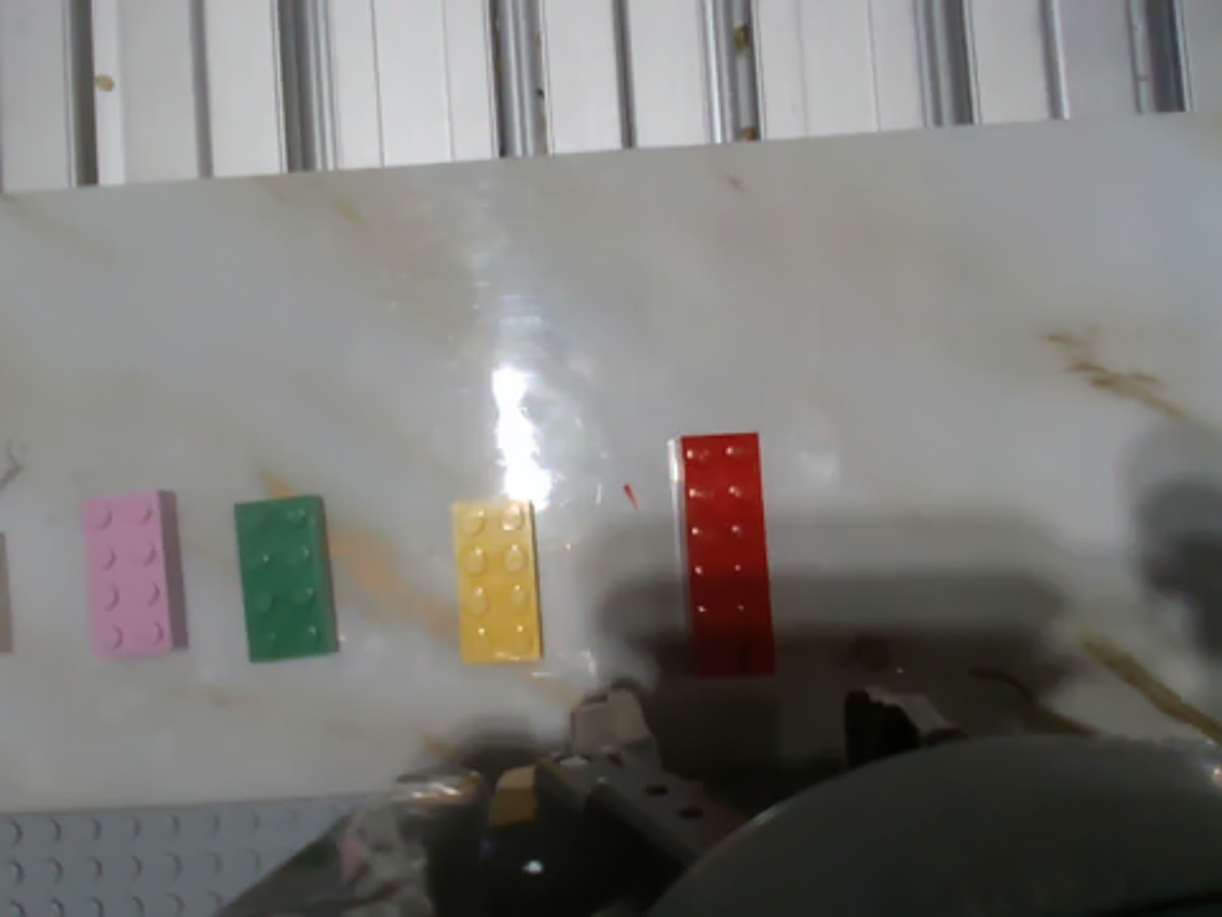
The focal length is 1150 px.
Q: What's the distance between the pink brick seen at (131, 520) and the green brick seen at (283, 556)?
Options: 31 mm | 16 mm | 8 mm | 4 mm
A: 31 mm
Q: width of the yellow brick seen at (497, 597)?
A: 15 mm
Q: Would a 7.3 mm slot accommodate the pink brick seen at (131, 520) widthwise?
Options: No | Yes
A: No
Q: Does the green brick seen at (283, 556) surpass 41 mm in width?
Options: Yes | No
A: No
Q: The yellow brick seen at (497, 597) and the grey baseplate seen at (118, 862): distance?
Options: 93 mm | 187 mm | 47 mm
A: 93 mm
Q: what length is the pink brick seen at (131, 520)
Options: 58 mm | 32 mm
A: 32 mm
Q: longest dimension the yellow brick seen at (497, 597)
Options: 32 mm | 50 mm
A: 32 mm
